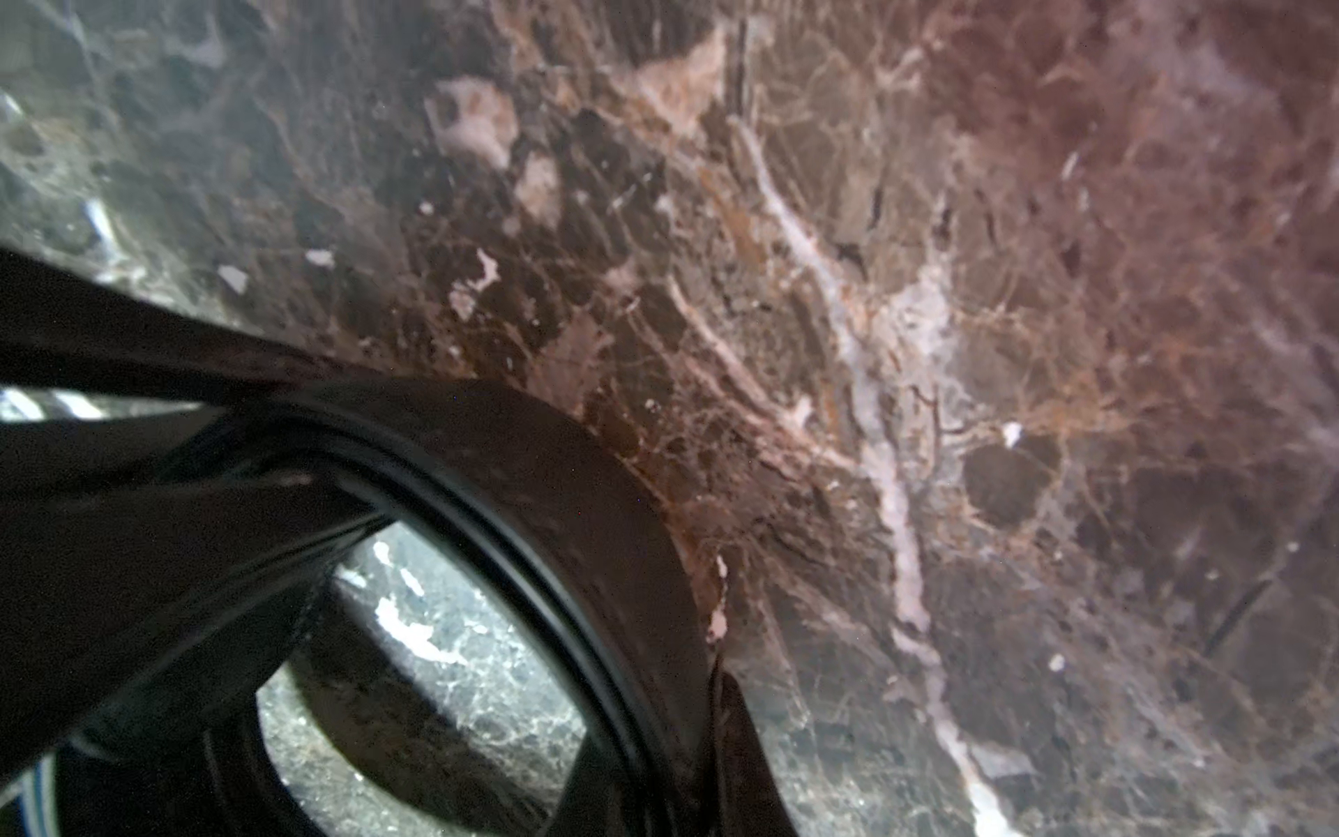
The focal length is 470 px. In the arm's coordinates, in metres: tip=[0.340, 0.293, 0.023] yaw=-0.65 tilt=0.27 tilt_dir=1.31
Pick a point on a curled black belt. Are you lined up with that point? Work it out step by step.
Curled black belt: at (155, 588)
Going straight down, the gripper lands at: (670, 659)
Offset right in the image ≈ -0.055 m
Offset up in the image ≈ 0.041 m
Image right, in the arm's axes = (cos(yaw), sin(yaw)) = (cos(-0.65), sin(-0.65)) = (0.796, -0.605)
Image up, in the arm's axes = (-sin(yaw), cos(yaw)) = (0.605, 0.796)
Move = offset right * image right + offset up * image up = -0.055 * (0.796, -0.605) + 0.041 * (0.605, 0.796) = (-0.019, 0.066) m
New position = tip + move = (0.340, 0.293) + (-0.019, 0.066) = (0.321, 0.359) m
Distance to move = sqrt((-0.019)^2 + 0.066^2) = 0.069 m
Lined up (within 0.02 m)? 0.069 >= 0.02, so no
